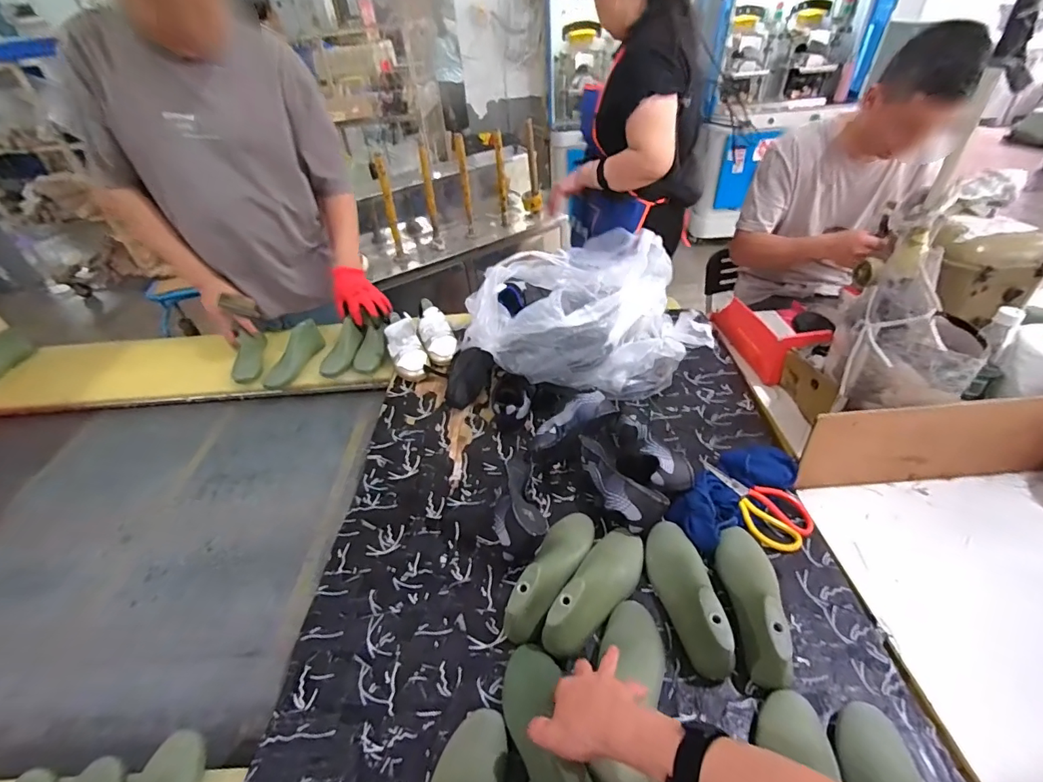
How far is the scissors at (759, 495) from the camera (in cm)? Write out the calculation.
Edge pixels: (732, 449), (800, 549)
Actual span across the view: about 19.7 cm
Apparent span = sqrt((800 - 732)^2 + (549 - 449)^2) = 121 px
Focal length: about 470 px
Depth = focal length * actual span / apparent span = 470 * 19.7 / 121 = 76.5 cm
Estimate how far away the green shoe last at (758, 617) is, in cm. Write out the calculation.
Edge pixels: (731, 528), (782, 688)
Actual span across the view: about 22.2 cm
Apparent span = sqrt((782 - 731)^2 + (688 - 528)^2) = 168 px
Depth = focal length * actual span / apparent span = 470 * 22.2 / 168 = 62.1 cm
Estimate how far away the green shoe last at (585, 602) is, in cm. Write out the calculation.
Edge pixels: (639, 537), (551, 654)
Actual span across the view: about 20.3 cm
Apparent span = sqrt((639 - 551)^2 + (654 - 537)^2) = 146 px
Depth = focal length * actual span / apparent span = 470 * 20.3 / 146 = 65.3 cm
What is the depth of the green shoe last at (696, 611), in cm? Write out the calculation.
Edge pixels: (653, 526), (729, 676)
Actual span across the view: about 22.7 cm
Apparent span = sqrt((729 - 653)^2 + (676 - 526)^2) = 168 px
Depth = focal length * actual span / apparent span = 470 * 22.7 / 168 = 63.5 cm
